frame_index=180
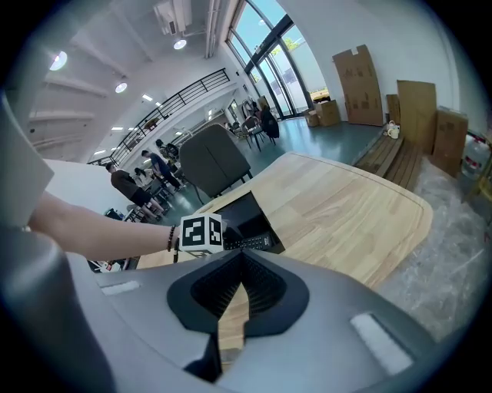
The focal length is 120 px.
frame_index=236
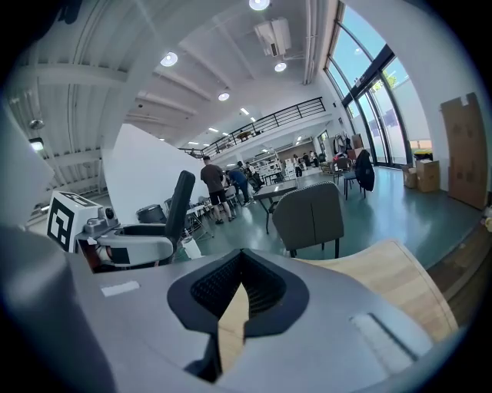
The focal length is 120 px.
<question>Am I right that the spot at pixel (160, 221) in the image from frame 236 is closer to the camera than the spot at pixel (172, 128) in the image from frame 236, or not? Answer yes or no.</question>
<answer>yes</answer>
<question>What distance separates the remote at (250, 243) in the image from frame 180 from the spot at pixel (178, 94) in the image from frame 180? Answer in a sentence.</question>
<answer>Measured point to point, the remote at (250, 243) in the image from frame 180 and the spot at pixel (178, 94) in the image from frame 180 are 678.1 cm apart.</answer>
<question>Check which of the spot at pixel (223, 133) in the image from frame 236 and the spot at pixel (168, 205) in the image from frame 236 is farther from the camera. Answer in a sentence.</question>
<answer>Out of the spot at pixel (223, 133) in the image from frame 236 and the spot at pixel (168, 205) in the image from frame 236, the one further from the camera is the spot at pixel (223, 133) in the image from frame 236.</answer>
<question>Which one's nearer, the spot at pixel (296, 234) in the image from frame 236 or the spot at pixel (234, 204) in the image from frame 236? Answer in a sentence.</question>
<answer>Out of the spot at pixel (296, 234) in the image from frame 236 and the spot at pixel (234, 204) in the image from frame 236, closest to the camera is the spot at pixel (296, 234) in the image from frame 236.</answer>
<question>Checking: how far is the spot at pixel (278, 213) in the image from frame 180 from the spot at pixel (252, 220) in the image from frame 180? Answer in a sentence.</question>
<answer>The distance separating the spot at pixel (278, 213) in the image from frame 180 and the spot at pixel (252, 220) in the image from frame 180 is roughly 10.7 cm.</answer>
